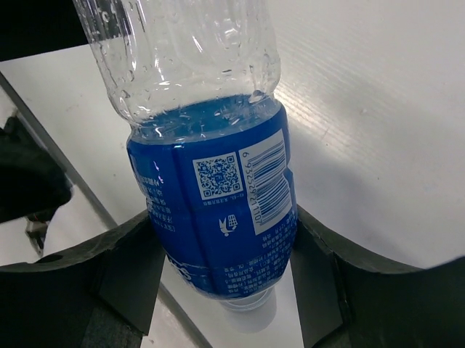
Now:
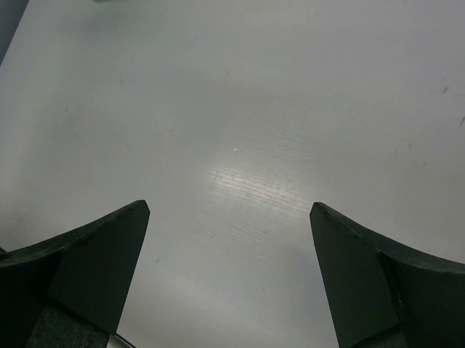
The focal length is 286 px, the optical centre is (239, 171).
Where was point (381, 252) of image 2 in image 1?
on the gripper
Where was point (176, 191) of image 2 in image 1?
hidden
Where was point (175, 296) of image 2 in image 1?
hidden
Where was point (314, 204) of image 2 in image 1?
on the gripper
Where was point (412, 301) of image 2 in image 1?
on the gripper
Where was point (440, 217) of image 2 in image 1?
out of view
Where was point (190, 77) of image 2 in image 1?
out of view
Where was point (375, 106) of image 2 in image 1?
out of view
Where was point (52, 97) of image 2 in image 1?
out of view
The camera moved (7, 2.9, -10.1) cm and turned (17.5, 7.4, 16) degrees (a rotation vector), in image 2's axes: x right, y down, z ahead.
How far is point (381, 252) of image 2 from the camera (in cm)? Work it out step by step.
Same point in image 1: it moves with the camera, so can't triangulate
Depth ~ 8.1 cm
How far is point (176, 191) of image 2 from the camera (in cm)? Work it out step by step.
Same point in image 1: hidden, so can't triangulate
Depth ~ 38.2 cm
